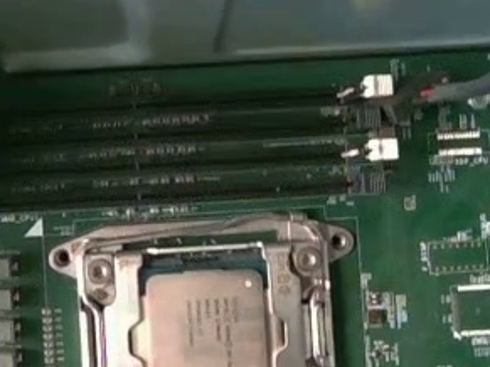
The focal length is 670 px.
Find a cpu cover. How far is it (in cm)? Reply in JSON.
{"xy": [98, 335], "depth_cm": 22.1}
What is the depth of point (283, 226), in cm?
22.5
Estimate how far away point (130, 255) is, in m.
0.220
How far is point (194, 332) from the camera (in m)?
0.217
